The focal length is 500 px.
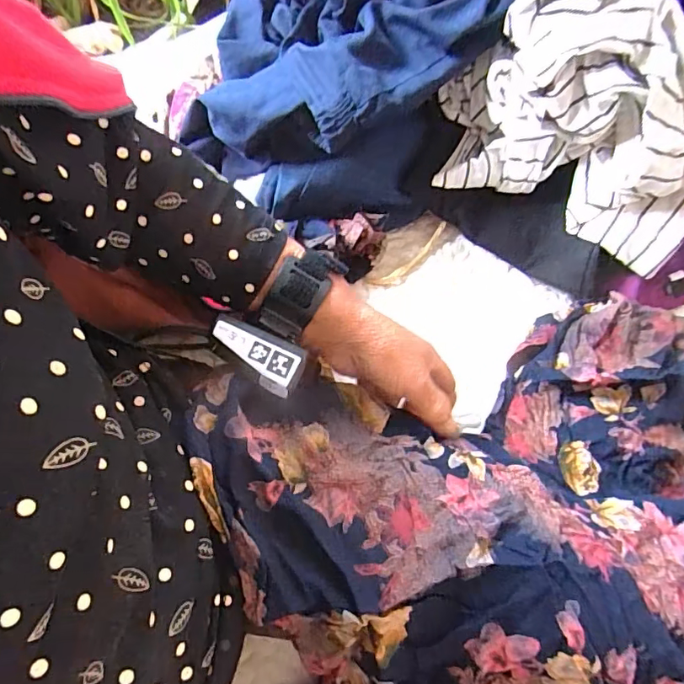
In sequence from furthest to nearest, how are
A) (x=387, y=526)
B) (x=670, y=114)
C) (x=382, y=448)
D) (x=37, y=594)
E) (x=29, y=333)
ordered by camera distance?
(x=670, y=114) > (x=382, y=448) > (x=387, y=526) > (x=29, y=333) > (x=37, y=594)

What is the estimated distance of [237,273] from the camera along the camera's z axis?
336 mm

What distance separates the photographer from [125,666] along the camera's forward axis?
0.220 m

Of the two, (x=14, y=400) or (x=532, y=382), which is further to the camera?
(x=532, y=382)

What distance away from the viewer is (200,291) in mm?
353

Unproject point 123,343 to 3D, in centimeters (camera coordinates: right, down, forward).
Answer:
(-15.1, 0.1, 33.5)

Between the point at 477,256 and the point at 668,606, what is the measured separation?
35.1 cm

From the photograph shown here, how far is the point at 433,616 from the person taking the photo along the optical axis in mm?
295

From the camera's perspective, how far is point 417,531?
0.308 meters

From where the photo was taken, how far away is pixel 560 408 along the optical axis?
1.510ft

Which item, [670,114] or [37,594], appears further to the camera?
[670,114]

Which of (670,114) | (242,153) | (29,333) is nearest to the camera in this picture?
(29,333)

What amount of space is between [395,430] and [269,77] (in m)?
0.331

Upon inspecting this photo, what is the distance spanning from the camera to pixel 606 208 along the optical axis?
466mm

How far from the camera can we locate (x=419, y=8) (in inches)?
16.48

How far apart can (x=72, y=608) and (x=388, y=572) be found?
0.571 feet

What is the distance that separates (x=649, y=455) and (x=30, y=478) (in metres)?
0.458

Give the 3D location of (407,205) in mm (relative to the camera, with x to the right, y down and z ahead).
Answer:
(66, -141, 535)

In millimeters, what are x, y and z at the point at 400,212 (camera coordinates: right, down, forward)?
(60, -134, 537)

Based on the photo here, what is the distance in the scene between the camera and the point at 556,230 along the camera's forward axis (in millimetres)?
502

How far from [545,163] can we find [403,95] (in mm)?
144

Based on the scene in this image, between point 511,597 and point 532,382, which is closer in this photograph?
point 511,597

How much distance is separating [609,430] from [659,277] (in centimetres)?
19.1
